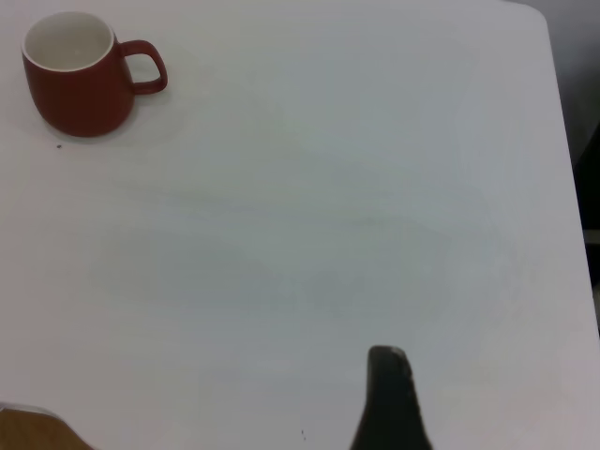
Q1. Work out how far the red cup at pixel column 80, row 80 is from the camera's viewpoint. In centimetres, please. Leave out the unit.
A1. 49.9

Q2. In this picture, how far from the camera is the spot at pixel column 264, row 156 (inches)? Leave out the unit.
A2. 22.6

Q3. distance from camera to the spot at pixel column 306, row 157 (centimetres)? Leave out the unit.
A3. 57.7

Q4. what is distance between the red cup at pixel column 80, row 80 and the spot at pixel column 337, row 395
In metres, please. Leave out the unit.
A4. 0.345

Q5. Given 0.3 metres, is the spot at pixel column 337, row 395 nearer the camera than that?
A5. no

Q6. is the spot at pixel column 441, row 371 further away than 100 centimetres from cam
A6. no

